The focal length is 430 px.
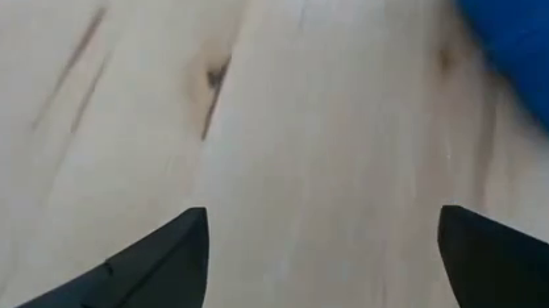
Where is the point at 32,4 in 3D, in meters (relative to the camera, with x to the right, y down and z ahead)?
(-0.089, -0.055, 0.159)

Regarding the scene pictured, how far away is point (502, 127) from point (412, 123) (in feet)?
0.171

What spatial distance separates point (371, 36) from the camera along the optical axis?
7.91 inches

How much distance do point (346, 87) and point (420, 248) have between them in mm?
75

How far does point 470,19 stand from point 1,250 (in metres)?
0.232

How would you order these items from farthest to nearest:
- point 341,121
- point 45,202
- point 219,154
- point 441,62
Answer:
point 441,62 → point 341,121 → point 219,154 → point 45,202

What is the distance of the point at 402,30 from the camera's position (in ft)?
0.681

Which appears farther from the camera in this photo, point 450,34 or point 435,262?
point 450,34

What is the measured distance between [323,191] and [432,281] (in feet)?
0.189

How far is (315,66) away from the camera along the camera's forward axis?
18.6cm

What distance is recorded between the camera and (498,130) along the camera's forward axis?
0.674 ft

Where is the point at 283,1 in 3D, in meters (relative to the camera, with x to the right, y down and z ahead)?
(0.004, -0.068, 0.192)

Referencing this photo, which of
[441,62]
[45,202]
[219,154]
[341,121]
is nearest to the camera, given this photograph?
[45,202]

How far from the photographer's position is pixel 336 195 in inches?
6.67

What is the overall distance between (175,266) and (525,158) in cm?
18.9

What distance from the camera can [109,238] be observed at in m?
0.141

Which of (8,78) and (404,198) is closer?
(8,78)

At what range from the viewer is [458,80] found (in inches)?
8.20

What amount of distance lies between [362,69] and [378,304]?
10.1cm

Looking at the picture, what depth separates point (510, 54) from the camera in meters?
0.212

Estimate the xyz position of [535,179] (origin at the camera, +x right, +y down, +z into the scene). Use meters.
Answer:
(0.126, 0.012, 0.203)

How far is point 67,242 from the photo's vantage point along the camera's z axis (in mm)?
137
